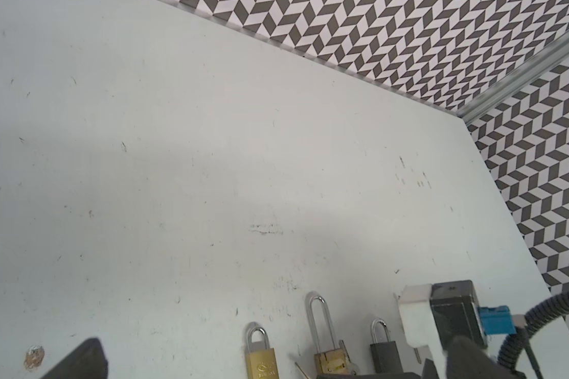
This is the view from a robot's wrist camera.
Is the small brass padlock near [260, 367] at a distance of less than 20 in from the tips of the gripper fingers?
yes
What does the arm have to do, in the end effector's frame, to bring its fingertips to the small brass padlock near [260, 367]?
left by 0.3 in, then down by 6.9 in, then forward by 4.6 in
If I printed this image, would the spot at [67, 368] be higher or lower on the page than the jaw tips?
lower
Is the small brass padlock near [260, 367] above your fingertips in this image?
no
